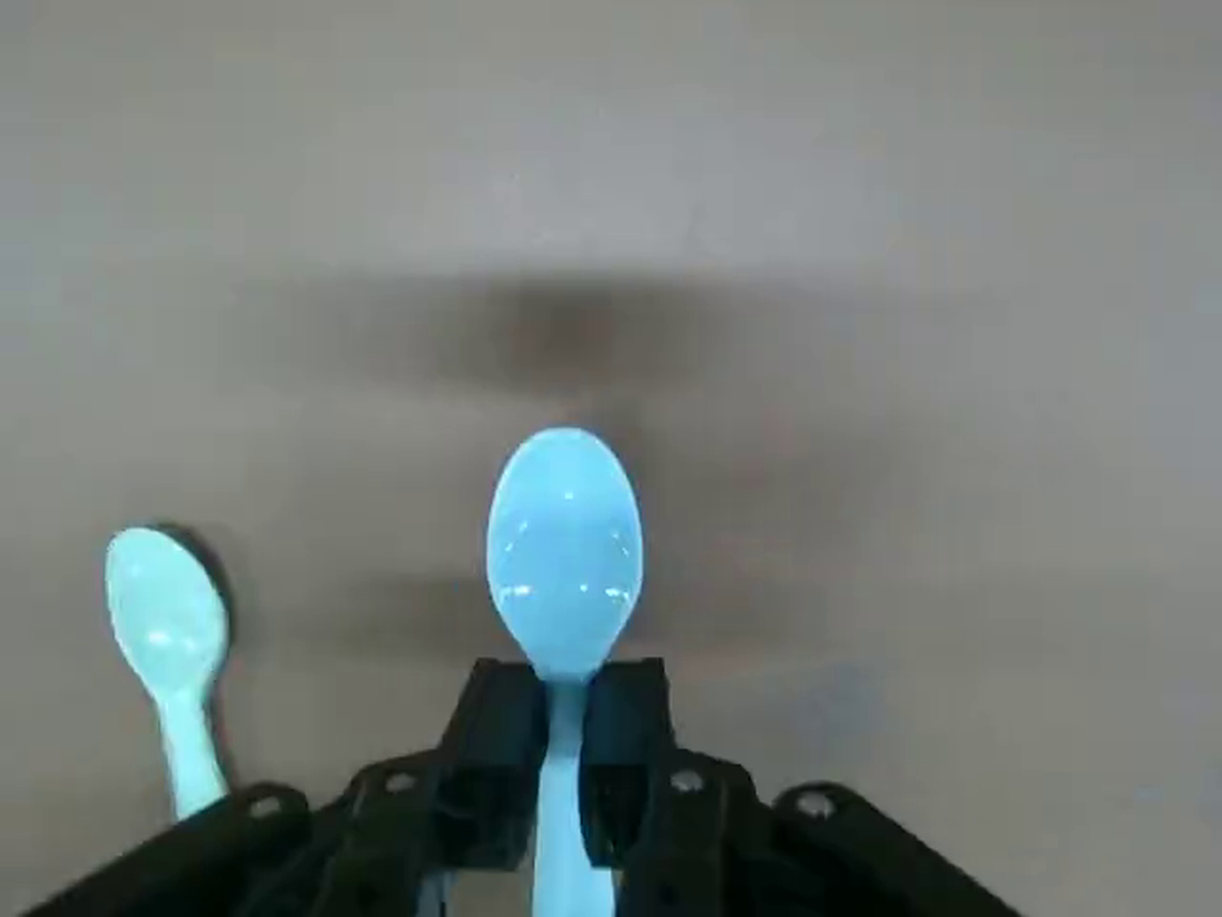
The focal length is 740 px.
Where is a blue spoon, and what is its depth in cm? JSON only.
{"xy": [167, 610], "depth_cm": 22.1}
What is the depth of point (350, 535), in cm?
22.3
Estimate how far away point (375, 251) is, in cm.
20.5
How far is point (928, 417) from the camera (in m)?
0.220
